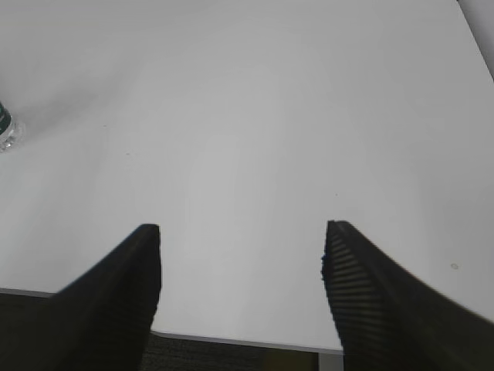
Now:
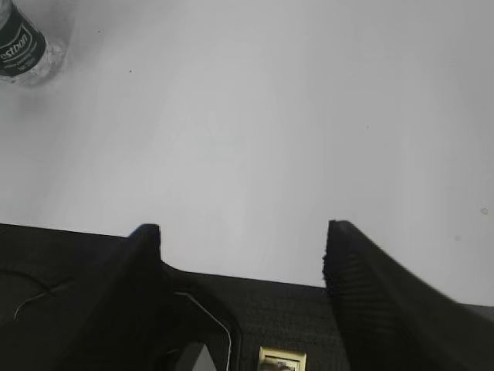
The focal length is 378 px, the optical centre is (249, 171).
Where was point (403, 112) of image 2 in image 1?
[362, 184]
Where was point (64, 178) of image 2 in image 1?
[46, 241]
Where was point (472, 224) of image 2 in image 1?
[443, 278]
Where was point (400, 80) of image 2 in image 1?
[356, 160]
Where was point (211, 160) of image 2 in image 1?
[191, 224]
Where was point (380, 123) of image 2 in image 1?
[344, 192]
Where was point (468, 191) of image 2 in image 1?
[432, 248]
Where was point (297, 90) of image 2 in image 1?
[269, 168]
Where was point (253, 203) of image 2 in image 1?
[230, 262]
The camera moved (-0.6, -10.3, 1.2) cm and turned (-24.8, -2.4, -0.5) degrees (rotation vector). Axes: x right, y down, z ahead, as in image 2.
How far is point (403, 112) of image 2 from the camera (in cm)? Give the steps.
In image 1: (362, 184)
Lens distortion: small
Corrected for the turn = (362, 184) rotated by (24.8, 2.4, 0.5) degrees = (391, 12)
Parallax in y = 12 - 112 = -100 px
Pixels from centre = 12 - 171 = -159 px
Depth = (focal length * move down - pixels from centre * move ahead) / parallax = (378 * (-10.3) - (-159) * 1.2) / (-100) = (-3893.4 - (-190.8)) / (-100) = -3702.6 / (-100) = 37.0 cm
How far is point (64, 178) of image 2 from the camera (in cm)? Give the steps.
In image 1: (46, 241)
Lens distortion: small
Corrected for the turn = (46, 241) rotated by (24.8, 2.4, 0.5) degrees = (63, 73)
Parallax in y = 73 - 178 = -105 px
Pixels from centre = 73 - 171 = -98 px
Depth = (focal length * move down - pixels from centre * move ahead) / parallax = (378 * (-10.3) - (-98) * 1.2) / (-105) = (-3893.4 - (-117.6)) / (-105) = -3775.8 / (-105) = 36.0 cm
